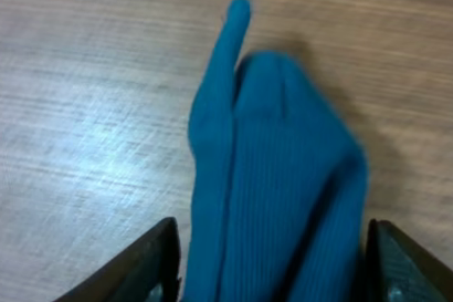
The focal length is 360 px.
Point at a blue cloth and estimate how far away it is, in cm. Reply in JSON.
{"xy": [281, 162], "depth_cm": 9.4}
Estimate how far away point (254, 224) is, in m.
0.087
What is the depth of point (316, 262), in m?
0.090
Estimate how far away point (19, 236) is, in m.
0.117
